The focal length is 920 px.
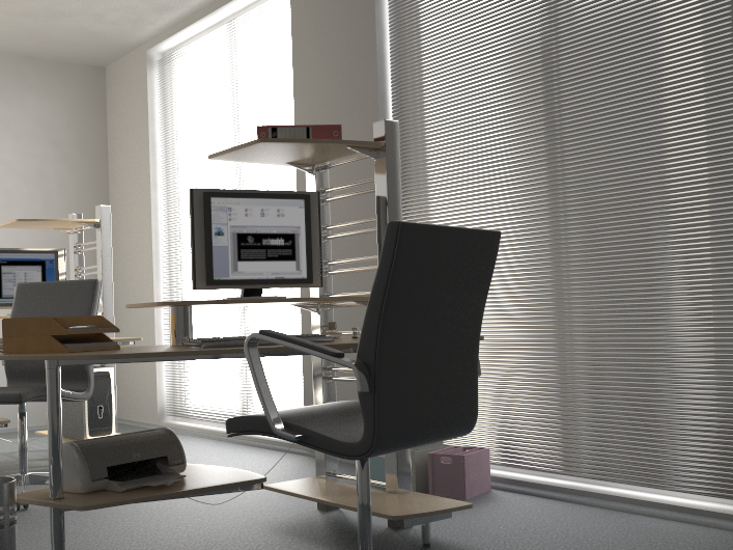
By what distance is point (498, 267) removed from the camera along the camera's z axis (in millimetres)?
4335

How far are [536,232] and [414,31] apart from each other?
135 centimetres

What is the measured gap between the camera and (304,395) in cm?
547

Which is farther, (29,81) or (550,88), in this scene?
(29,81)

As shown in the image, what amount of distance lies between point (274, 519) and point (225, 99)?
138 inches

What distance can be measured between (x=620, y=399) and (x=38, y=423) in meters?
5.08

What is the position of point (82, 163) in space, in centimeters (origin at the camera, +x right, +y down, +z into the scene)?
(-236, -92, 761)

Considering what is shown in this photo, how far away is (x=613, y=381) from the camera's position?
12.6 ft

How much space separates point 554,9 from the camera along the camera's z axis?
4084mm

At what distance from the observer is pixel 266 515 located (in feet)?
12.5

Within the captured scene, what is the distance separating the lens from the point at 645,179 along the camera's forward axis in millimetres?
3713

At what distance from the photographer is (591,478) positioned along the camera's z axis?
3.91 meters

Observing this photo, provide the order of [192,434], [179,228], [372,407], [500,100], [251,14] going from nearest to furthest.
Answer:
1. [372,407]
2. [500,100]
3. [251,14]
4. [192,434]
5. [179,228]

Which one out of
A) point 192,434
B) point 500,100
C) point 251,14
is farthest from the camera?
point 192,434

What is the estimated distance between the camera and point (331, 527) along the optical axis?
3.54 metres

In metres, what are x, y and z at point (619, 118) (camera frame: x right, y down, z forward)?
(1.04, -0.64, 3.81)

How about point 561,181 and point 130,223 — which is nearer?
point 561,181

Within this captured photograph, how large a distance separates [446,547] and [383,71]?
2.70 meters

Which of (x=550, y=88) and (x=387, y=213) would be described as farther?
(x=550, y=88)

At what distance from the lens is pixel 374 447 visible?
2.29 meters

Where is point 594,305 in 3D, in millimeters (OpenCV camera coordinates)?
(963, 130, 3904)

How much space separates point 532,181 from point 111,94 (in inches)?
184

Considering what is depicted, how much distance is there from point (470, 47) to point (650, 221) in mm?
1345
